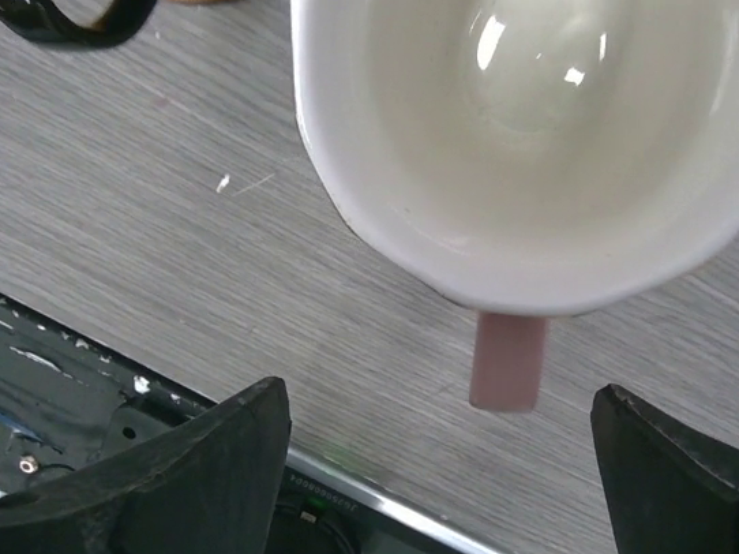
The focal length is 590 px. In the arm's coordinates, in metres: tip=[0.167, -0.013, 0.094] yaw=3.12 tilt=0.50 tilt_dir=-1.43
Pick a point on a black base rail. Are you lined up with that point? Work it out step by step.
Black base rail: at (3, 397)
Going straight down, the gripper lands at: (462, 285)
Gap right in the picture ≈ -0.220 m
Gap up in the picture ≈ -0.065 m
Picture right, in the arm's axes = (cos(yaw), sin(yaw)) = (cos(3.12), sin(3.12)) = (-1.000, 0.022)
Picture up, in the arm's axes = (-sin(yaw), cos(yaw)) = (-0.022, -1.000)
Move = gap right * picture right + gap up * picture up = -0.220 * (-1.000, 0.022) + (-0.065) * (-0.022, -1.000) = (0.221, 0.060) m
Goal = tip + move = (0.167, -0.013) + (0.221, 0.060) = (0.388, 0.047) m
Length of the move = sqrt(0.221^2 + 0.060^2) = 0.229 m
Lined up (within 0.02 m)? 0.229 >= 0.02, so no
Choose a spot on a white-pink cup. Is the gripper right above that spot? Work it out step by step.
White-pink cup: at (555, 124)
Going straight down, the gripper lands at: (462, 285)
Gap right in the picture ≈ 0.033 m
Gap up in the picture ≈ 0.061 m
Picture right, in the arm's axes = (cos(yaw), sin(yaw)) = (cos(3.12), sin(3.12)) = (-1.000, 0.022)
Picture up, in the arm's axes = (-sin(yaw), cos(yaw)) = (-0.022, -1.000)
Move = gap right * picture right + gap up * picture up = 0.033 * (-1.000, 0.022) + 0.061 * (-0.022, -1.000) = (-0.034, -0.060) m
Goal = tip + move = (0.167, -0.013) + (-0.034, -0.060) = (0.133, -0.073) m
Length of the move = sqrt((-0.034)^2 + (-0.060)^2) = 0.069 m
Lined up (within 0.02 m)? 0.069 >= 0.02, so no
